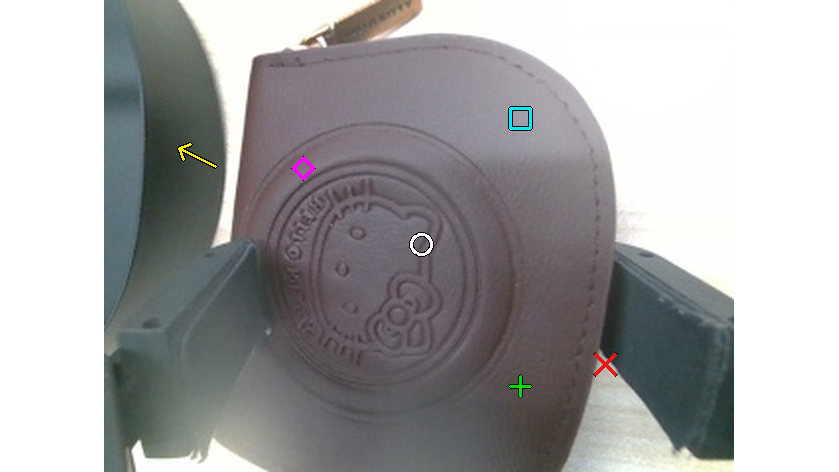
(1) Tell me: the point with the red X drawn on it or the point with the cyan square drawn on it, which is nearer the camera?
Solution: The point with the cyan square drawn on it.
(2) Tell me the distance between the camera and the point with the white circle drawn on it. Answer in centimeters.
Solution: 8.8 cm.
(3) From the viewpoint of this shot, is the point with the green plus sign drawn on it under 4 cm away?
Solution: No.
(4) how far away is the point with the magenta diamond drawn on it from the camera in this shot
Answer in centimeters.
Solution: 9.0 cm.
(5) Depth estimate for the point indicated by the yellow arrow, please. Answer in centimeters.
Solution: 10.6 cm.
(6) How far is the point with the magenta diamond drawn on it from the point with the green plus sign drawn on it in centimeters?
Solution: 6.3 cm.
